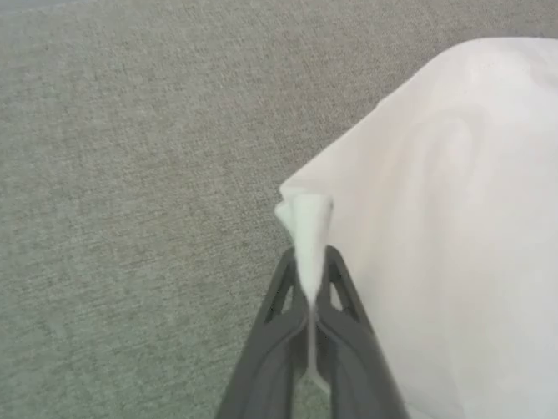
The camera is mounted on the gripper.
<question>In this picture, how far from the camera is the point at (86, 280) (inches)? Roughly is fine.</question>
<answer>around 5 in</answer>
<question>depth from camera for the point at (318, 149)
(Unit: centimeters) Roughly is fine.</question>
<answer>around 16 cm</answer>
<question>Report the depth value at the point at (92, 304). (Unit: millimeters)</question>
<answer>around 134 mm</answer>
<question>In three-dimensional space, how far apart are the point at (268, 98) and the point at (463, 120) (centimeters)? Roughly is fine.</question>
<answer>around 8 cm</answer>
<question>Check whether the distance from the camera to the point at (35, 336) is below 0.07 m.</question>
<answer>no</answer>
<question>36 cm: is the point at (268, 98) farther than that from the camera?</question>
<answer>no</answer>
